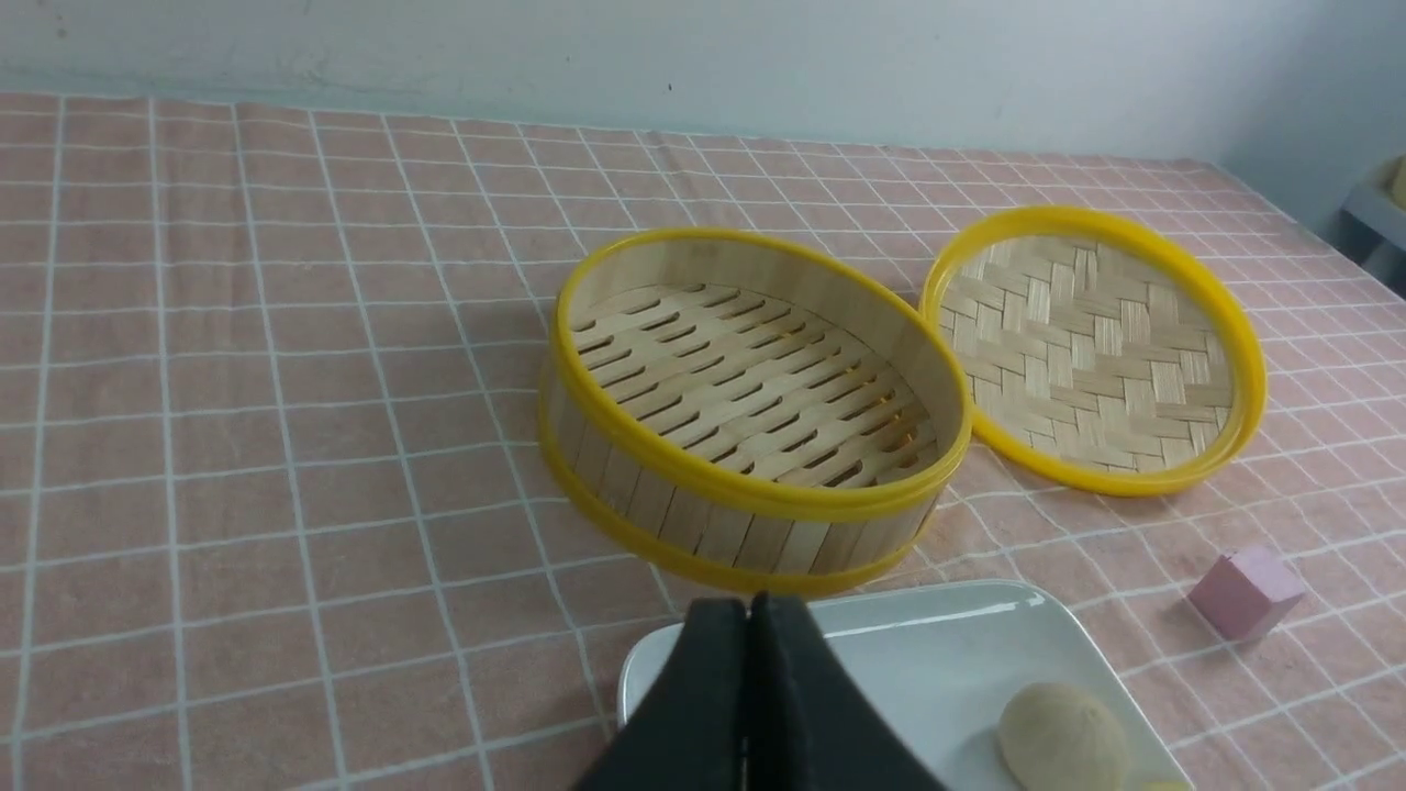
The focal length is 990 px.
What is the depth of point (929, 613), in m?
0.467
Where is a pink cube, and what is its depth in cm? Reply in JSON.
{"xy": [1247, 591], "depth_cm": 51.6}
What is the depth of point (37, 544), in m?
0.389
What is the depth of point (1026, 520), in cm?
55.5
